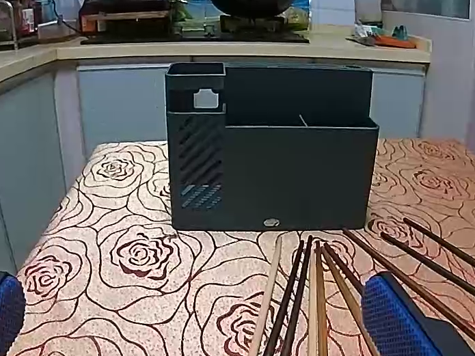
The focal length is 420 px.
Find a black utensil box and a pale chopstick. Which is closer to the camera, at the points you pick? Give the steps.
Black utensil box: at (268, 147), depth ≈ 39.4 cm
Pale chopstick: at (268, 292), depth ≈ 33.0 cm
Compare the depths: 33.0 < 39.4
Closer: pale chopstick
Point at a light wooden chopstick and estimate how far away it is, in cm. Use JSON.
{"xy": [321, 294], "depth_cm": 32.0}
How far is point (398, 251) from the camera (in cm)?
37.5
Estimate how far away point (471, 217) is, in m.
0.424
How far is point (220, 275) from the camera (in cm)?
36.0
